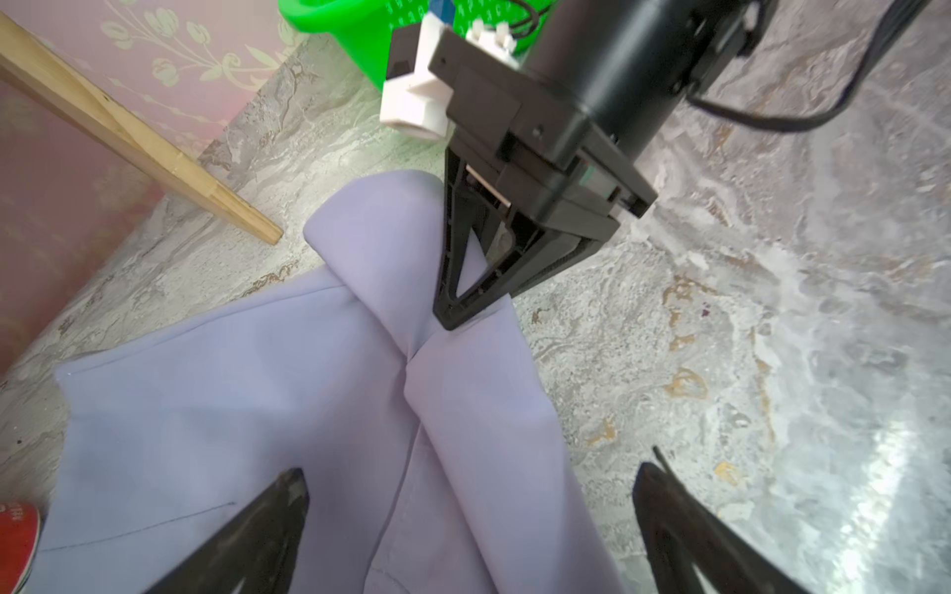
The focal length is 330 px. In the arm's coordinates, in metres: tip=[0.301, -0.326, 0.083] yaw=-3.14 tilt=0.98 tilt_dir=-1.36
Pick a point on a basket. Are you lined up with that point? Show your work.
Basket: pixel (361, 23)
Spot straight below the gripper: (507, 479)
Offset right in the image: about -0.073 m
Offset up in the image: about 0.250 m
Image right, in the arm's axes = (cos(yaw), sin(yaw)) = (cos(-3.14), sin(-3.14)) = (-1.000, -0.002)
Image up, in the arm's axes = (-sin(yaw), cos(yaw)) = (0.002, -1.000)
Move = offset right * image right + offset up * image up = -0.073 * (-1.000, -0.002) + 0.250 * (0.002, -1.000) = (0.073, -0.250) m
Target = tip + move = (0.301, -0.326) + (0.073, -0.250) = (0.374, -0.576) m
Length of the move = sqrt(0.073^2 + (-0.250)^2) = 0.260 m
Lined up (within 0.02 m)? 0.260 >= 0.02, so no
